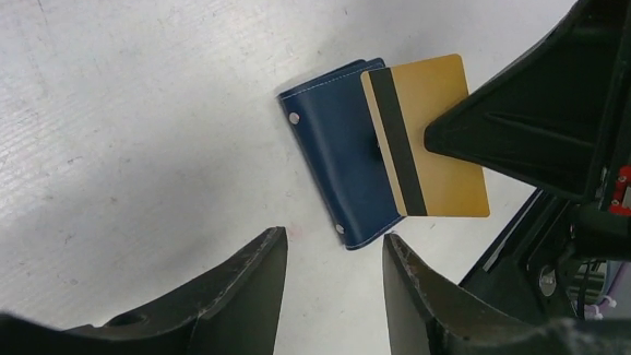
Compute the depth of the card holder near x=325, y=109 in camera coordinates. (in inches) No need to be exact. Return JSON. Answer: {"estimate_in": 10}
